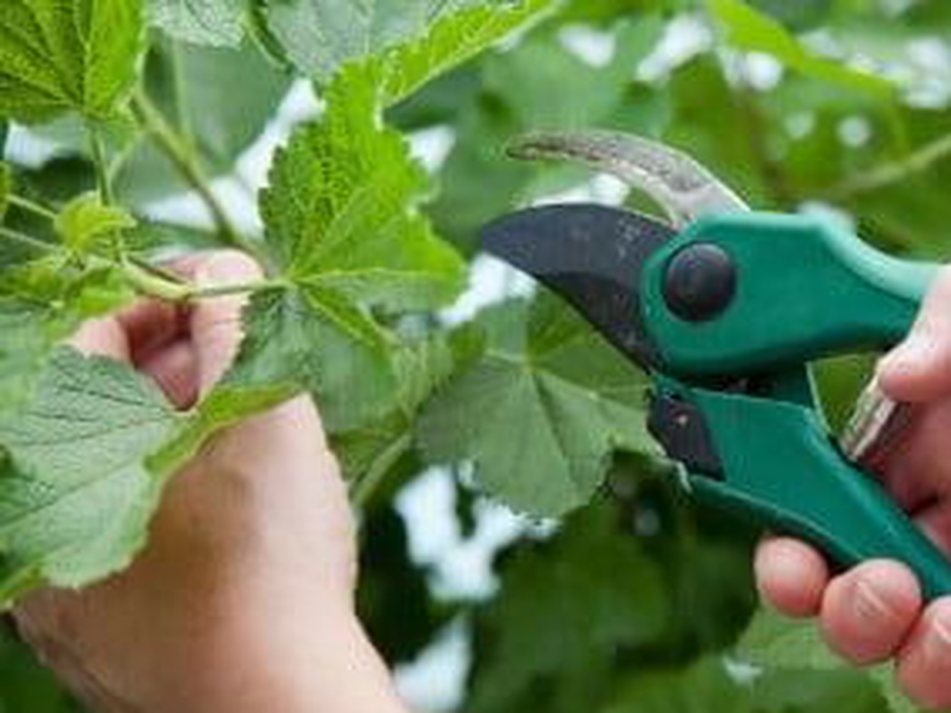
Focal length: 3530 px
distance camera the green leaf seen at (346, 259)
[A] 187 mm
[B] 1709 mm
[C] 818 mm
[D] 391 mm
C
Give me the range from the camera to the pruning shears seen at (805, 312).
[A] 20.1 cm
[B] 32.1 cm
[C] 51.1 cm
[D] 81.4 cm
D
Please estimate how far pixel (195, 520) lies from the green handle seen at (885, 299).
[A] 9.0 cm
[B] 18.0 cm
B
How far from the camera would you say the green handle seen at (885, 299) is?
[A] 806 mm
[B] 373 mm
A
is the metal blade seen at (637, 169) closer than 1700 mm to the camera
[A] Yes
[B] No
A
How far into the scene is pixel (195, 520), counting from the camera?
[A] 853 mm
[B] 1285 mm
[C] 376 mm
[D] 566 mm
A
